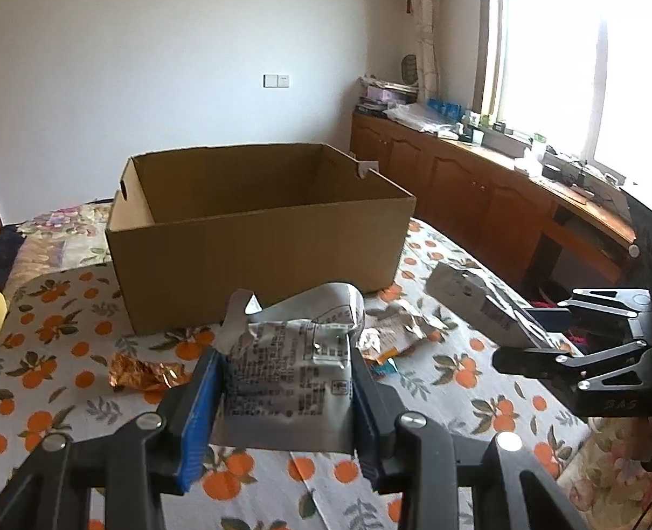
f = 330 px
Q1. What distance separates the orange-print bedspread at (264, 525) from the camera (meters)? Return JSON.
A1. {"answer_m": 0.17}

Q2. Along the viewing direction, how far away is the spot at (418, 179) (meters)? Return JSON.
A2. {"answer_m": 1.86}

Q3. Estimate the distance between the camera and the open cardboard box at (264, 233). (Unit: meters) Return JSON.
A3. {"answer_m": 0.28}

